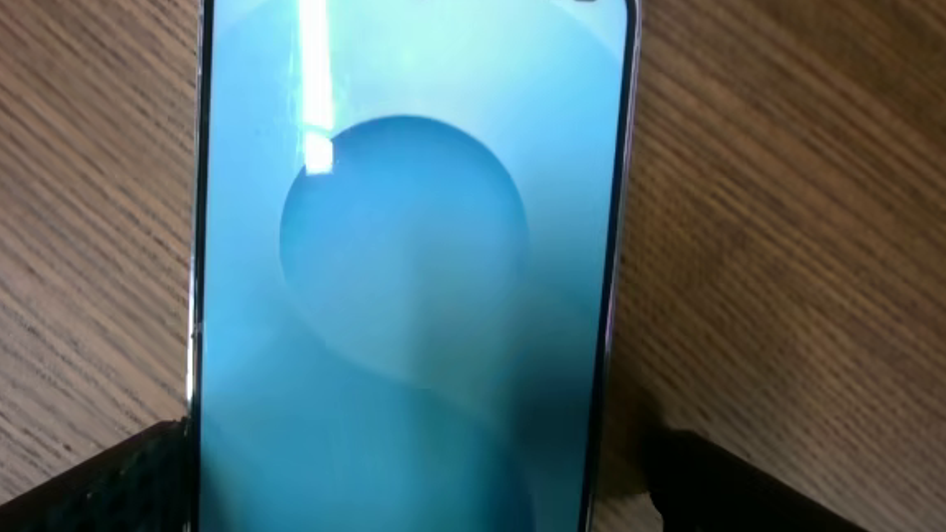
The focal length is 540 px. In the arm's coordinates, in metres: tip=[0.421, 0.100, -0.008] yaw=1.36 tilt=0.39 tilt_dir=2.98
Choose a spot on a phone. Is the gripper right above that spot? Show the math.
Phone: at (415, 112)
Going straight down, the gripper lands at: (426, 454)
Error right in the picture ~ -0.002 m
Error up in the picture ~ 0.059 m
Picture right, in the arm's axes = (cos(yaw), sin(yaw)) = (cos(1.36), sin(1.36)) = (0.209, 0.978)
Picture up, in the arm's axes = (-sin(yaw), cos(yaw)) = (-0.978, 0.209)
Move = error right * picture right + error up * picture up = -0.002 * (0.209, 0.978) + 0.059 * (-0.978, 0.209) = (-0.058, 0.010) m
Goal = tip + move = (0.421, 0.100) + (-0.058, 0.010) = (0.363, 0.110) m
Length of the move = sqrt((-0.058)**2 + 0.010**2) = 0.059 m
Lined up (within 0.02 m)? 0.059 >= 0.02, so no
